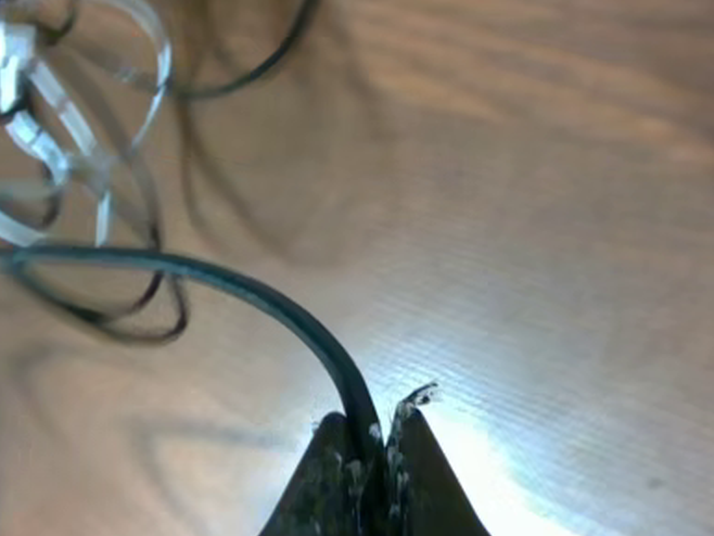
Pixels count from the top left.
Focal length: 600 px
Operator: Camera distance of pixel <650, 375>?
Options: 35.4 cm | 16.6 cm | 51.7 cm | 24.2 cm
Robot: 24.2 cm
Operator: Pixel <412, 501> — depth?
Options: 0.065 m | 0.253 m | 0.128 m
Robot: 0.065 m
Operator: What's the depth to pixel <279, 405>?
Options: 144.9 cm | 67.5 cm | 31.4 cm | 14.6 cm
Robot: 31.4 cm
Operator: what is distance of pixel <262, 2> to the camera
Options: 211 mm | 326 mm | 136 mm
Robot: 326 mm
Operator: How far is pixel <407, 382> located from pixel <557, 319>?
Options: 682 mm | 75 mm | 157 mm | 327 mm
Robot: 75 mm
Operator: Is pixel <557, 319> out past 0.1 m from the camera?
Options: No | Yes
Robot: Yes
